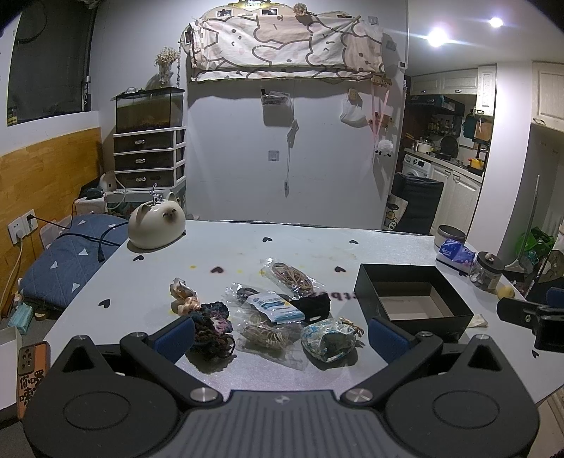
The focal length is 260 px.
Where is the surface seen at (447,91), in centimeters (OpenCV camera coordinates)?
(180.5, -181.1, 199.7)

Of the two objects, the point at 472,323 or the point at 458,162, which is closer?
the point at 472,323

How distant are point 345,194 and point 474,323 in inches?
42.01

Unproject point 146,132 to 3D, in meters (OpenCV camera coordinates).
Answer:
(-0.614, -0.570, 0.989)

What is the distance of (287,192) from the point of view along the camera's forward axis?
1400mm

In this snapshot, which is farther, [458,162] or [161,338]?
[458,162]

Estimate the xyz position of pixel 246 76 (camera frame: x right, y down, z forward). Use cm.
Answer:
(-16.6, -87.5, 104.3)

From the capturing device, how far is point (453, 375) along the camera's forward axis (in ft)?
0.196

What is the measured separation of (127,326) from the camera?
410 millimetres

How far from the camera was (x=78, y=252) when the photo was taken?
2.515 feet

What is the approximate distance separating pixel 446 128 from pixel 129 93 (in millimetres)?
3404

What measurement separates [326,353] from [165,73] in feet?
4.437

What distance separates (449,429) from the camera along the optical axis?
0.132 ft

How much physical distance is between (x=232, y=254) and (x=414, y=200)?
50.73 inches

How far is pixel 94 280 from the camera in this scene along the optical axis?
0.507 meters

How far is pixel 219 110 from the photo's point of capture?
3.819ft

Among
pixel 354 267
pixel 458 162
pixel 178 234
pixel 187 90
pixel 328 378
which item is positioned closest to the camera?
pixel 328 378

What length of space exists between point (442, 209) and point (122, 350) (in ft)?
9.413

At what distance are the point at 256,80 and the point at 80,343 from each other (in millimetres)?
1351

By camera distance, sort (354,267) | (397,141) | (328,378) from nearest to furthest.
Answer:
(328,378) < (354,267) < (397,141)

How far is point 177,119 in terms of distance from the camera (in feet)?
3.578

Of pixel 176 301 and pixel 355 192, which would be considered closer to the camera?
pixel 176 301

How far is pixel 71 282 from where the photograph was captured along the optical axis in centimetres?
66.4
